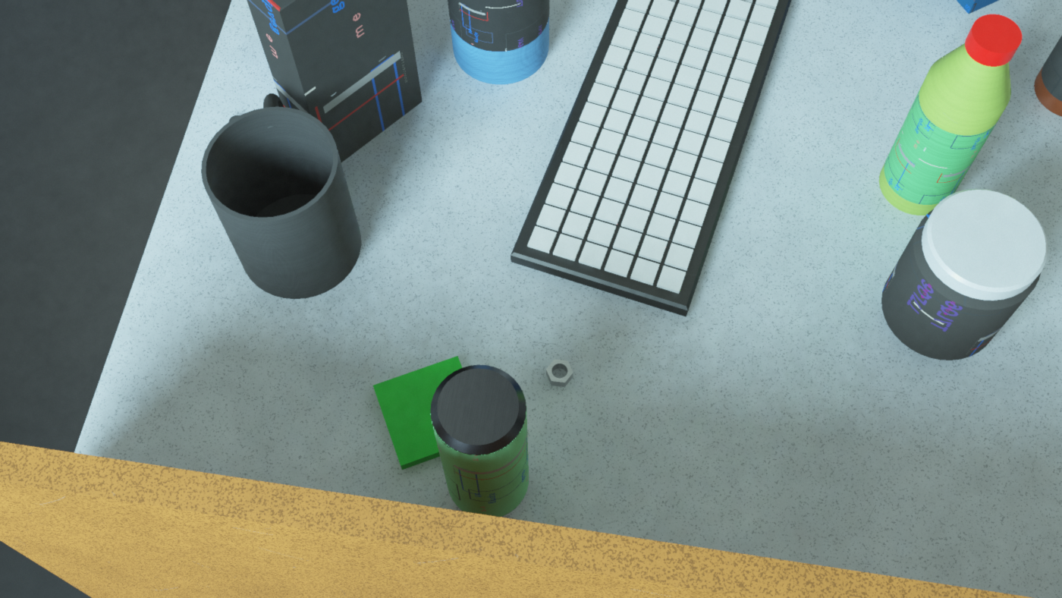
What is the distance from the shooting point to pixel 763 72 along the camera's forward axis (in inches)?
34.77

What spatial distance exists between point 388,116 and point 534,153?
0.371 ft

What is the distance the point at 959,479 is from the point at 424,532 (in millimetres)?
383

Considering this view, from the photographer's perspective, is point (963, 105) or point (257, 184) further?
point (257, 184)

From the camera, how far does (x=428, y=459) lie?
2.492 ft

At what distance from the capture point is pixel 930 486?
2.463ft

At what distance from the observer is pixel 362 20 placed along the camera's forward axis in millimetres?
767

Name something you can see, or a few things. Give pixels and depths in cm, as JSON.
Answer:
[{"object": "mug", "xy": [278, 181], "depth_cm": 82.9}, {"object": "nut", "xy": [560, 366], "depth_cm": 78.6}]

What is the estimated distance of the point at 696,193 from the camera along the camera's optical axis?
0.83m

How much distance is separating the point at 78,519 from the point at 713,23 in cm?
58.1

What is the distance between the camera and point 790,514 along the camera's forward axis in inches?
29.25

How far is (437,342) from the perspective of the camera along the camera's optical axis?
800 millimetres

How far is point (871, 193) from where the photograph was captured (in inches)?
33.47

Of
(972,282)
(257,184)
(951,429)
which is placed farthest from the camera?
(257,184)

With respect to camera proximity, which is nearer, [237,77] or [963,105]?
[963,105]

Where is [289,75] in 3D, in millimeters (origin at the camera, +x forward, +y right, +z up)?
(774, -161, 149)

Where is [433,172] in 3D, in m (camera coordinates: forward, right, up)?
(0.862, -0.073, 0.094)

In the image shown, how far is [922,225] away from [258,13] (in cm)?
44.4
